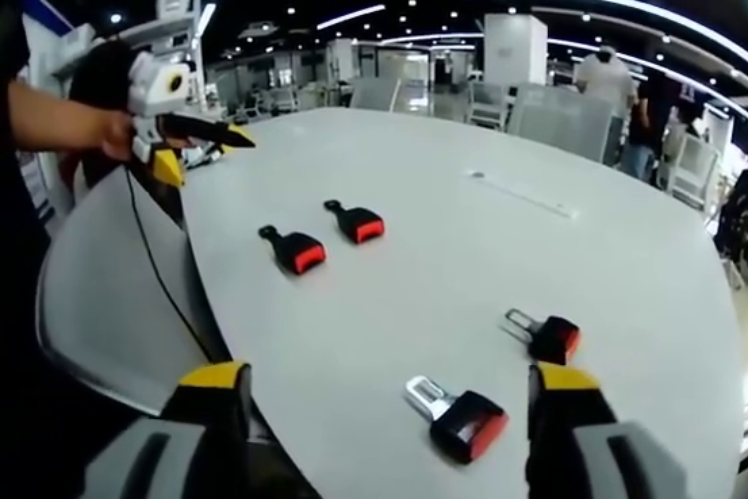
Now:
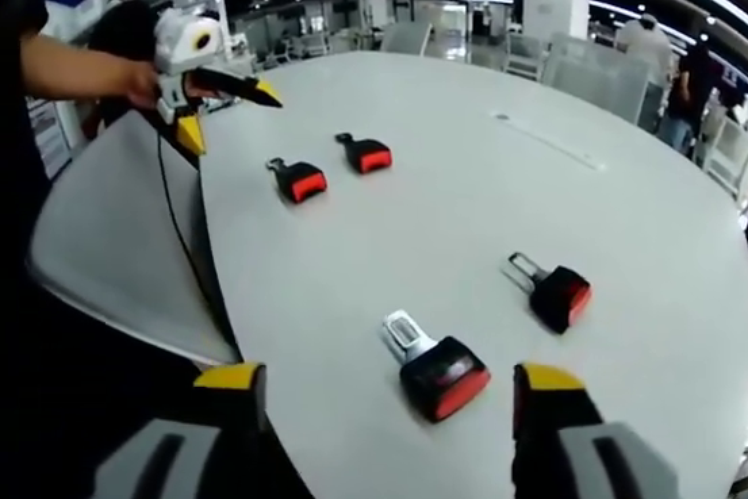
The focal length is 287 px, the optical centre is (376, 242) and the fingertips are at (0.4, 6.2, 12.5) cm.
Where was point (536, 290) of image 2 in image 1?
[533, 340]
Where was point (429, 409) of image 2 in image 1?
[462, 454]
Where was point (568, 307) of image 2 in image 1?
[564, 350]
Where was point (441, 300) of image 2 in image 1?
[449, 358]
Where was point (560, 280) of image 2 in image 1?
[553, 328]
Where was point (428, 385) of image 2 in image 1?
[459, 435]
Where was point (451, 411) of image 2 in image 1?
[479, 453]
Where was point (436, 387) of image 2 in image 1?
[465, 435]
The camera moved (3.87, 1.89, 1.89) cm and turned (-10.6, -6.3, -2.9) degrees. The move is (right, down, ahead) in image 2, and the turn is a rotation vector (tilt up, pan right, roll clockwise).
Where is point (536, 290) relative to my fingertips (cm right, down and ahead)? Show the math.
Same point in image 1: (533, 340)
Lens distortion: too large to triangulate
Estimated depth: about 21.1 cm
Right of the camera: about 13.4 cm
Down from the camera: about 3.9 cm
Offset = (right, down, depth) - fingertips = (13.4, 3.9, 21.1) - (0.4, 6.2, 12.5) = (13.0, -2.3, 8.6) cm
Would closing now pinch that exact spot? no
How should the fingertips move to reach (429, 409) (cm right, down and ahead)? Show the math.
Same point in image 1: (462, 454)
Lens distortion: too large to triangulate
Estimated depth: about 15.2 cm
Right of the camera: about 3.2 cm
Down from the camera: about 10.2 cm
Offset = (right, down, depth) - fingertips = (3.2, 10.2, 15.2) - (0.4, 6.2, 12.5) = (2.8, 4.0, 2.7) cm
Would closing now pinch that exact spot? no
